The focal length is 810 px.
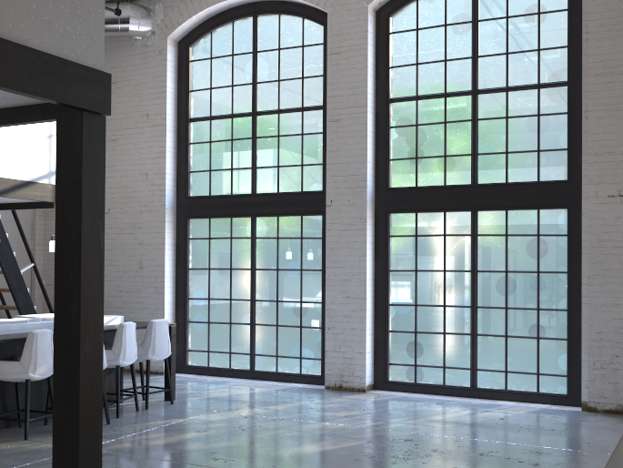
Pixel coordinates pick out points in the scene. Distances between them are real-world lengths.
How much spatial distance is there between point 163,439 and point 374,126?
195 inches

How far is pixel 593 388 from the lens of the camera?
28.6ft

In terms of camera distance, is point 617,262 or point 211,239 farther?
point 211,239

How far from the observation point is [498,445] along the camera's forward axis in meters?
6.94

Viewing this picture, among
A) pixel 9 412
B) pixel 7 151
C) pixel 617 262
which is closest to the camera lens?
pixel 9 412

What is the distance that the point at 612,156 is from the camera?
8.74 meters

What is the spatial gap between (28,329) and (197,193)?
425 centimetres

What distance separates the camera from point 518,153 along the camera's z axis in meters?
9.48

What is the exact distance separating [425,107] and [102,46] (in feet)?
22.1

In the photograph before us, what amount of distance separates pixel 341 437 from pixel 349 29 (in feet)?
17.3

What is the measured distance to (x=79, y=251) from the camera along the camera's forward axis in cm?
354

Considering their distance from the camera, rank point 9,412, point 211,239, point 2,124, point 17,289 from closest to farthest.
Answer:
point 2,124, point 9,412, point 17,289, point 211,239

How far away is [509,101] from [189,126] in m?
4.47

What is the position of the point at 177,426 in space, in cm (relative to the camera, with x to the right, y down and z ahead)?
(-126, 182, 751)

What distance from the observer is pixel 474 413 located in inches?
333

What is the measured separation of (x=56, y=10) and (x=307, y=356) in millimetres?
7627

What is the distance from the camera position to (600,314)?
872 centimetres

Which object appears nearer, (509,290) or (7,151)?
(7,151)

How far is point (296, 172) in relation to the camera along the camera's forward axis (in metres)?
10.7

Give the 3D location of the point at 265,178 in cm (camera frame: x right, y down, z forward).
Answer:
(-63, -76, 1093)

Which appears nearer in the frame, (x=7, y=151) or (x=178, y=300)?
(x=7, y=151)

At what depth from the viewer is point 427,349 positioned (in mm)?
9849

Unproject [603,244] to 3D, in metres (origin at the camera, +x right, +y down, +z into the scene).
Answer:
(3.09, 0.11, 8.73)
